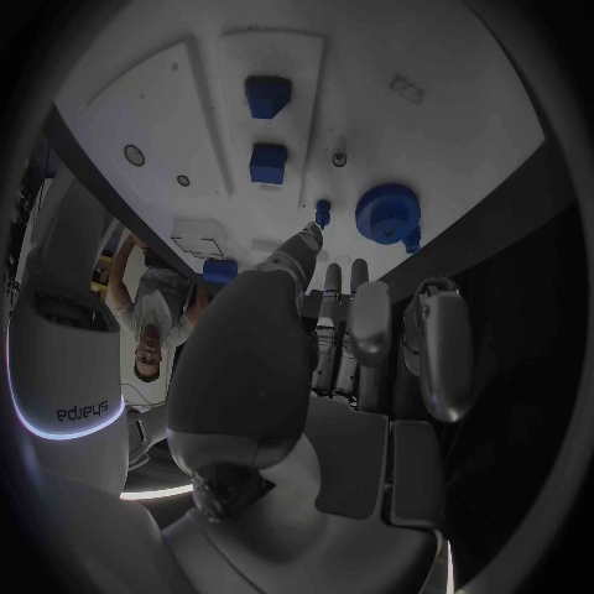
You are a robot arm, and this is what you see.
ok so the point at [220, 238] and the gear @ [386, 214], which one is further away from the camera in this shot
The point at [220, 238]

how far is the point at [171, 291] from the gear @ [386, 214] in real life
132 centimeters

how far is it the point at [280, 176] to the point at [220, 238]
13 centimeters

